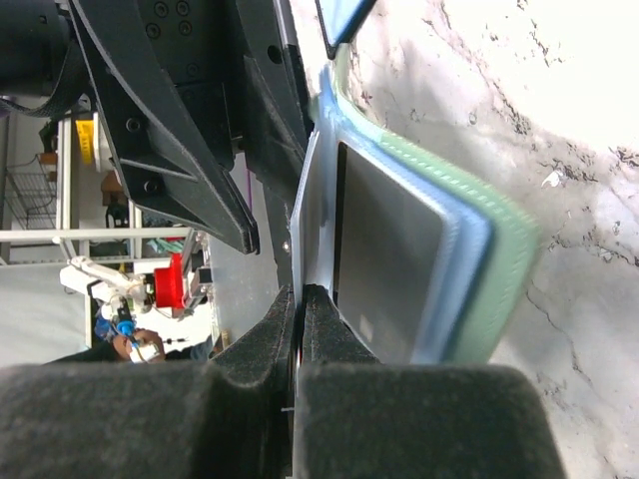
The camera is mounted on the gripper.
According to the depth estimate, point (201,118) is 19.7 cm from the camera.
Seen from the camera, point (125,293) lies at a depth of 102.0 cm.
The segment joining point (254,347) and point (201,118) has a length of 14.7 cm.
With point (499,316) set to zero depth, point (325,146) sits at 3.6 cm.
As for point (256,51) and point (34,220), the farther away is point (34,220).
